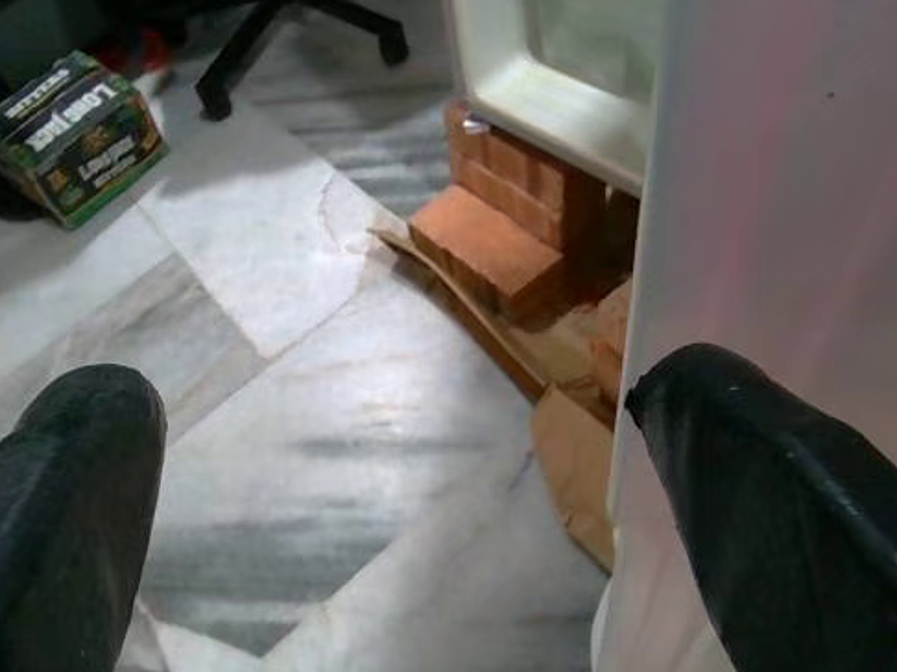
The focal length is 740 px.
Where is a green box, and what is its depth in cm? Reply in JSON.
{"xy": [72, 120], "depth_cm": 121.6}
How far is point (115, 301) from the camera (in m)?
1.169
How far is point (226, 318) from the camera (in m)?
1.092
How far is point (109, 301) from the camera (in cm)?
117.2
